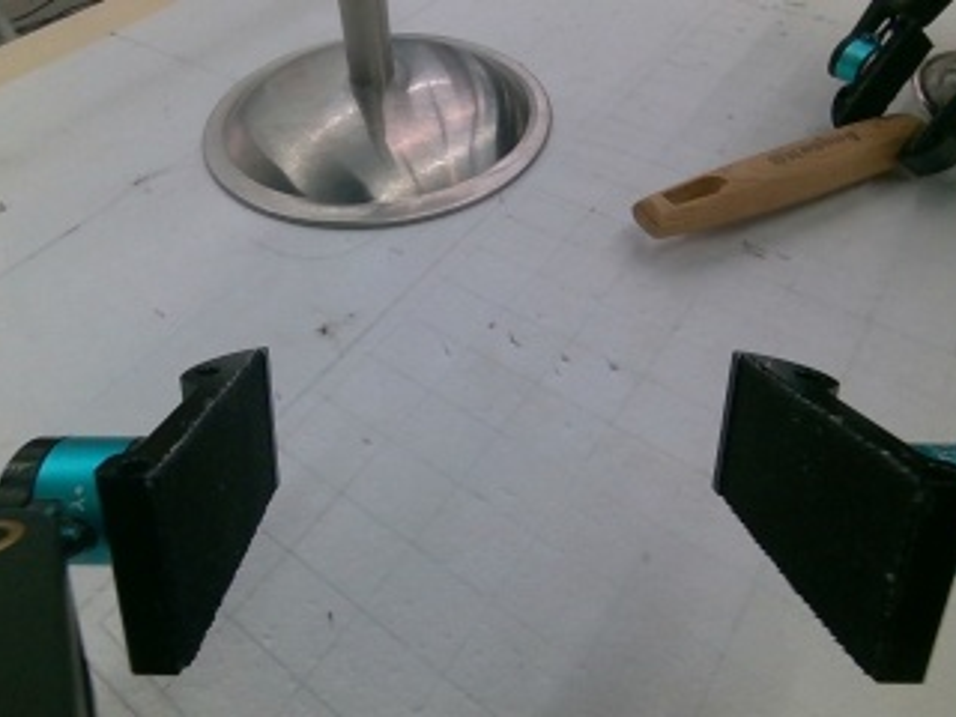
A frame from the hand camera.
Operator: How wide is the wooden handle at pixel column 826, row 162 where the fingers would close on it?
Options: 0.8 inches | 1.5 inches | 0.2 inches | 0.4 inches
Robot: 0.8 inches
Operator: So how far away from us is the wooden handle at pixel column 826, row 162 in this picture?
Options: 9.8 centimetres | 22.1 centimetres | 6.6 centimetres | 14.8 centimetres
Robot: 22.1 centimetres
